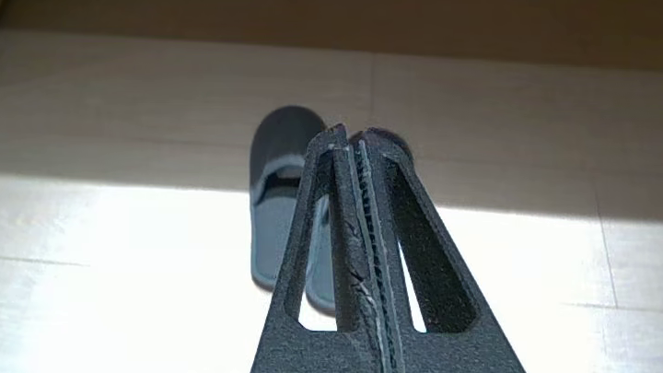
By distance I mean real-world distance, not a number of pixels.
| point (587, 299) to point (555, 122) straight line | 26.5 cm |
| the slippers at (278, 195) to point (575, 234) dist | 38.8 cm |
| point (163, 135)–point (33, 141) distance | 18.4 cm |
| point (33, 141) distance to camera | 82.3 cm |
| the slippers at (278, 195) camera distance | 77.0 cm |
